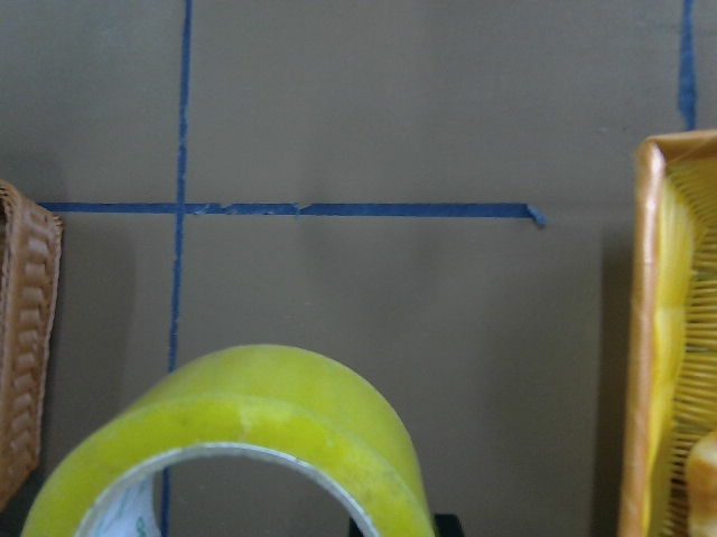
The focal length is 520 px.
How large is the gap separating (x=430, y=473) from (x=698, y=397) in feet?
0.58

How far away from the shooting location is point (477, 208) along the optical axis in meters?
0.36

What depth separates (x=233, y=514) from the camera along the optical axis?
17.50 inches

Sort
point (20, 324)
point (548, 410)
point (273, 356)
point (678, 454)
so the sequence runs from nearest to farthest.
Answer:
1. point (273, 356)
2. point (678, 454)
3. point (548, 410)
4. point (20, 324)

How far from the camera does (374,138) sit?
0.40 m

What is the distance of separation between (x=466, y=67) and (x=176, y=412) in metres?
0.33

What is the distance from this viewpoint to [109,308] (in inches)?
20.21

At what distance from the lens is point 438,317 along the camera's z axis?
1.221 feet

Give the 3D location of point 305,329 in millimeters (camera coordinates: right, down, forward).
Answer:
(-44, 51, 419)

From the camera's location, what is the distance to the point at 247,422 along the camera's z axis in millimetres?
114

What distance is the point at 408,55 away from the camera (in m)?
0.39

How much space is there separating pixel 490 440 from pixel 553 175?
18.4 centimetres

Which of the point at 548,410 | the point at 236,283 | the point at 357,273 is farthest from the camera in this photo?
the point at 236,283

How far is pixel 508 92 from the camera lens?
1.165ft

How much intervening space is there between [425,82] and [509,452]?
0.882 ft

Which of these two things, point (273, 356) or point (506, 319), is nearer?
point (273, 356)

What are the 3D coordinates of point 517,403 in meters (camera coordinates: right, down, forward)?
(0.106, 0.092, 0.349)

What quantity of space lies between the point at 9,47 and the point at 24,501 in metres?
0.51

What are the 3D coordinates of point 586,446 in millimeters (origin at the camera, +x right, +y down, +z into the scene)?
(144, 115, 330)

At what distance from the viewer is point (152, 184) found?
0.49m

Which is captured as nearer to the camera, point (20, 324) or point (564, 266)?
point (564, 266)

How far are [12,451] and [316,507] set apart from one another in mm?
323

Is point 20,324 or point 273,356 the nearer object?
point 273,356
